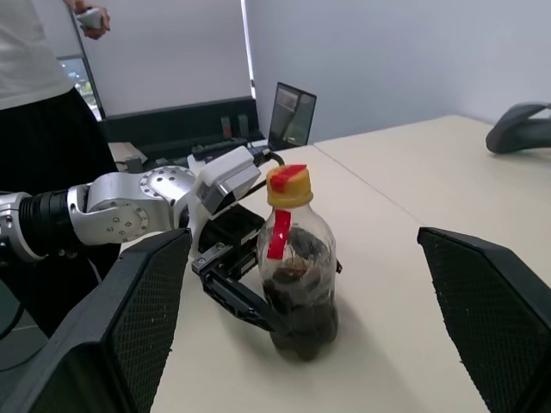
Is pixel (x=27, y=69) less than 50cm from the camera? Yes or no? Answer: no
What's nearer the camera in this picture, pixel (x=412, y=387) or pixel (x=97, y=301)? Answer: pixel (x=97, y=301)
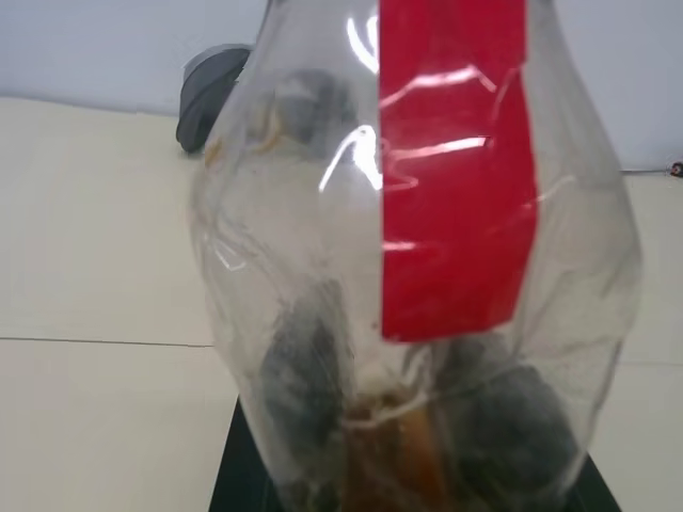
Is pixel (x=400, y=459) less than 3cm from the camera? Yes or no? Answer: no
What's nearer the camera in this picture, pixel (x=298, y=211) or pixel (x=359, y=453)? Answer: pixel (x=359, y=453)
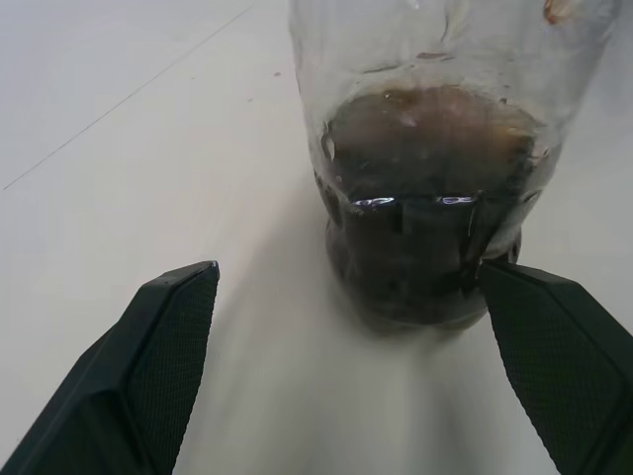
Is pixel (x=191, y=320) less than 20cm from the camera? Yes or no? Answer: yes
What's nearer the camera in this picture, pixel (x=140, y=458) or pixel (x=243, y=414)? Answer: pixel (x=140, y=458)
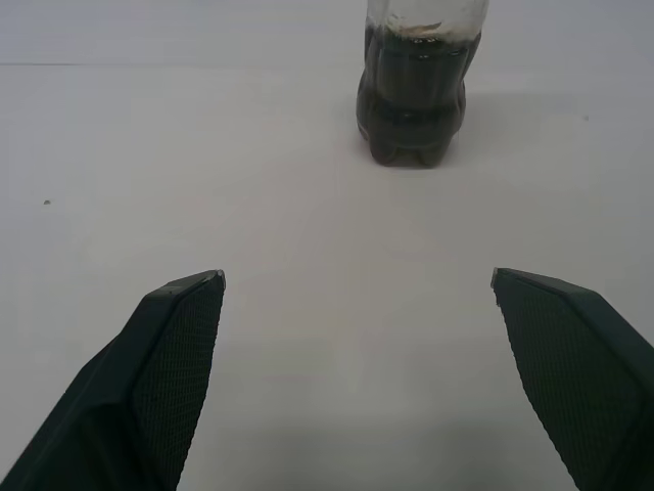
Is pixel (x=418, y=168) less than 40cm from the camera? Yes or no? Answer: yes
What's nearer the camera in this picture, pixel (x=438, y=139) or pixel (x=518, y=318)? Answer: pixel (x=518, y=318)
